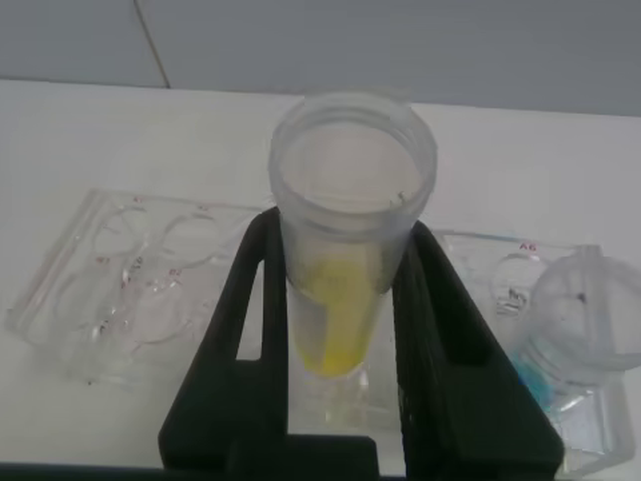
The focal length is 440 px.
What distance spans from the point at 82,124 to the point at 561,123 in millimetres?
390

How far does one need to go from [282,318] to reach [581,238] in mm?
250

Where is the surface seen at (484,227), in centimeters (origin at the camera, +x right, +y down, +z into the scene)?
(10.5, -0.8, 28.3)

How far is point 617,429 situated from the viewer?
0.21 m

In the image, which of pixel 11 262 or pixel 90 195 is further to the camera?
pixel 90 195

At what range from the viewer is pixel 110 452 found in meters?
0.21

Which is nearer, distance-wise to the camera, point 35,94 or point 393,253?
point 393,253

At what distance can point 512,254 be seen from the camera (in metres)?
0.27

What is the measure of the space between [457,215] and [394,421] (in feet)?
0.46

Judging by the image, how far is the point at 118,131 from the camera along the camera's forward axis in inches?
14.13

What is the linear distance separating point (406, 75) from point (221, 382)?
30.9 cm

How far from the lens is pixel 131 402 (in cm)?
22.9

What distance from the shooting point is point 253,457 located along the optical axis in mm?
60

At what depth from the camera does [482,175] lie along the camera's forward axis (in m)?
0.31

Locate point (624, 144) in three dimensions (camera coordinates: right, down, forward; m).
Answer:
(0.215, -0.067, 0.314)

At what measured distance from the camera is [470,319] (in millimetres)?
88

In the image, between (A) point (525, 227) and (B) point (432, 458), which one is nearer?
(B) point (432, 458)
